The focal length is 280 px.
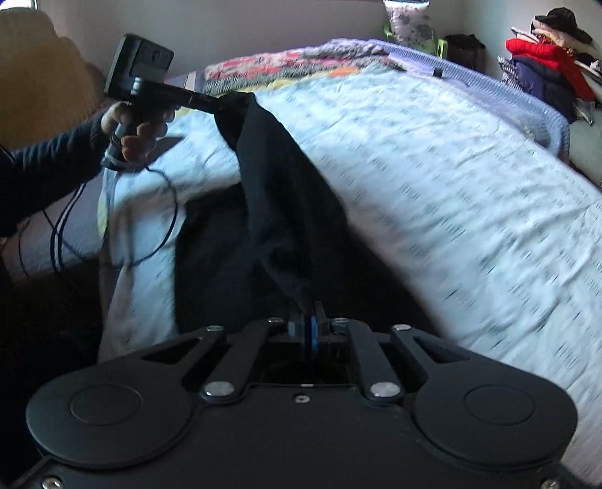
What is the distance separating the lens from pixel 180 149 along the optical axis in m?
0.544

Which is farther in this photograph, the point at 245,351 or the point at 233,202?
the point at 233,202

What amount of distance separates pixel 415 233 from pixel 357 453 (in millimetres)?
300

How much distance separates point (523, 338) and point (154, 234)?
46.3cm

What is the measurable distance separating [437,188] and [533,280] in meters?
0.190

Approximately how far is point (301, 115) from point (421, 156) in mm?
310

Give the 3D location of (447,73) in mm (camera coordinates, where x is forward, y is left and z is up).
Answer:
(1096, -739, 923)

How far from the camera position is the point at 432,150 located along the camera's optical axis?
442mm

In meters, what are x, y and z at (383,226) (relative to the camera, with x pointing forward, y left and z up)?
(0.323, -0.093, 0.029)

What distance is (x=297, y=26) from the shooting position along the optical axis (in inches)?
65.71

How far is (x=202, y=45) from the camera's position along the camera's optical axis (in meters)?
1.590

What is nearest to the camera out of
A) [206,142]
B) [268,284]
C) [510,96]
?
[268,284]

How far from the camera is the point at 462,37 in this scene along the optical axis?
70.75 inches

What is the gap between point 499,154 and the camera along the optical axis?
428 mm

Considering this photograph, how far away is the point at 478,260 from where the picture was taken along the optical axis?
272 millimetres

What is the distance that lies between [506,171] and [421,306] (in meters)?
0.347

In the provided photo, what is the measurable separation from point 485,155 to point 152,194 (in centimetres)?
61.1

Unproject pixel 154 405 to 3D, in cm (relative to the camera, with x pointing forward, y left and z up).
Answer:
(4.8, 3.4, -3.4)

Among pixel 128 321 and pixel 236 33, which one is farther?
pixel 236 33

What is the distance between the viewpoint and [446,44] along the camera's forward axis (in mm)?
1665

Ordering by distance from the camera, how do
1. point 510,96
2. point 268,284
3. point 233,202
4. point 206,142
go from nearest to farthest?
1. point 268,284
2. point 233,202
3. point 206,142
4. point 510,96

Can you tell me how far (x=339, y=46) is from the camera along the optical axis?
45.97 inches

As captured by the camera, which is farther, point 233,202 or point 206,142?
point 206,142
